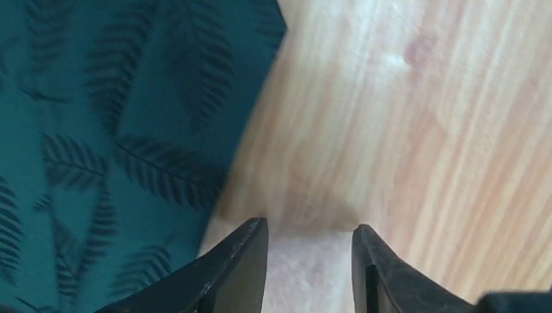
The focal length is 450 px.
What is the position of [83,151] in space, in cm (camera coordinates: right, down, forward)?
(-5.7, -0.1, 13.9)

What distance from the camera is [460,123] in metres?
0.14

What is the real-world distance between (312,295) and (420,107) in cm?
7.8

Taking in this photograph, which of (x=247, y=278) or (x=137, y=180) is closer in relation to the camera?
(x=247, y=278)

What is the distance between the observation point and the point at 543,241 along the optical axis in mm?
158

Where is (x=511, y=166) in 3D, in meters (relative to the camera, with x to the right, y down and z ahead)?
(0.082, 0.004, 0.147)

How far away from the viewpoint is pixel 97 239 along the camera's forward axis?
0.15 m

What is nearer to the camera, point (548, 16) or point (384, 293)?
point (384, 293)

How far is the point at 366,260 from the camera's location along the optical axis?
0.10 m

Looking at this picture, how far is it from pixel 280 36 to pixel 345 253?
7.7cm

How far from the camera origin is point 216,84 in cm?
13.5

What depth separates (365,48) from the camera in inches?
5.23

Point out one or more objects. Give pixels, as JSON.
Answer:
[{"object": "tie", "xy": [44, 84]}]

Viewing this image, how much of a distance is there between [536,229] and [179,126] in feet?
0.43

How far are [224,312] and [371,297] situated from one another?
0.098 ft

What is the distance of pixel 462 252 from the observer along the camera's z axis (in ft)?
0.52

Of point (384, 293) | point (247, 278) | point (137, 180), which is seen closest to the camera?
point (384, 293)

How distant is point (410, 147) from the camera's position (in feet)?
0.47
